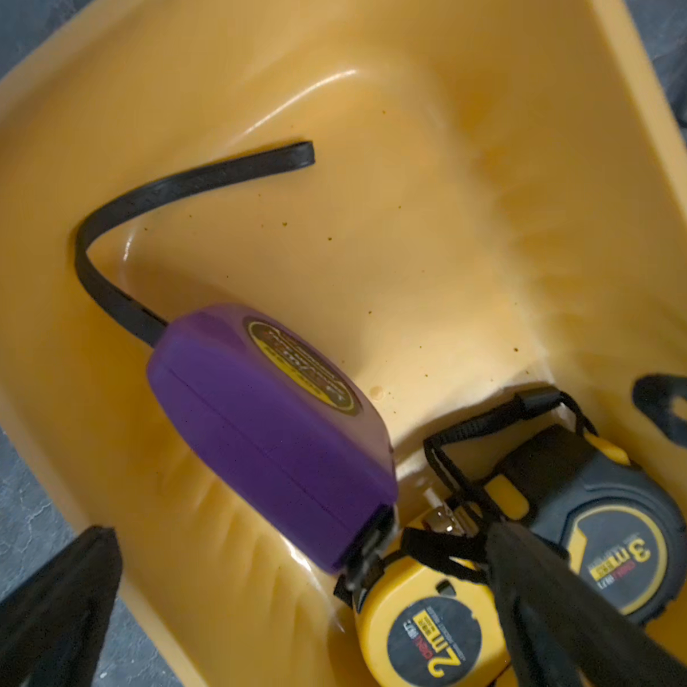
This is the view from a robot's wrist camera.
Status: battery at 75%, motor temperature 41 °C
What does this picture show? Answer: A yellow plastic bin holds a purple tape measure with a black strap and other tape measures in yellow and black, with dark gripper fingers at the lower edge.
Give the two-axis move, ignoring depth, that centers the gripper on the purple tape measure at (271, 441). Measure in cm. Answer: 0.5 to the left / 2.7 up
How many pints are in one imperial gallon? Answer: Eight pints
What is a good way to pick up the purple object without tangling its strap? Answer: Grip the body by its sides, keeping the strap clear
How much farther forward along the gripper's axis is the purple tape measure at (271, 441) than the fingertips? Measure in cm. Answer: 0.7
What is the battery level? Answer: The battery level is 75%.
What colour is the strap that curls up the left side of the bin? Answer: Black
